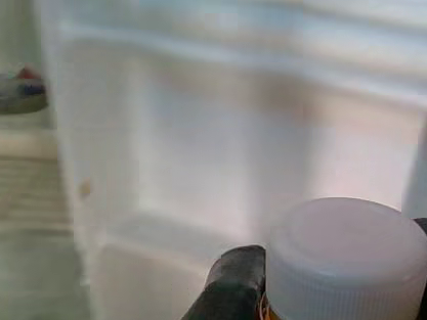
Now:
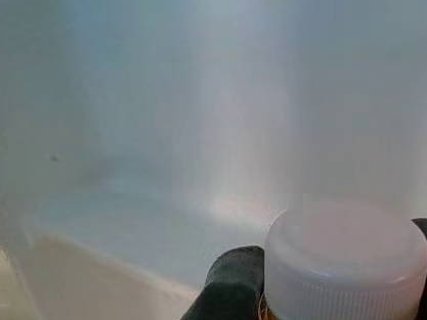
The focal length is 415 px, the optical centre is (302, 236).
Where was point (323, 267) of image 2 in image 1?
moved
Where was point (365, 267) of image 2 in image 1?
moved
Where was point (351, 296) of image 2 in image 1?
moved
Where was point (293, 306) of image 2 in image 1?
on the gripper
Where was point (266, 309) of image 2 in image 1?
on the gripper
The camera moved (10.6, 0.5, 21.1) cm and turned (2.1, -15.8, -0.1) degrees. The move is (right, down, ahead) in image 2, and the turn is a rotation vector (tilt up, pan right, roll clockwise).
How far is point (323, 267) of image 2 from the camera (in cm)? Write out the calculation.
In image 1: it moved, so can't triangulate
Depth by eye ≈ 6.3 cm
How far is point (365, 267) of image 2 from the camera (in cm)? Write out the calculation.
In image 1: it moved, so can't triangulate
Depth by eye ≈ 6.4 cm
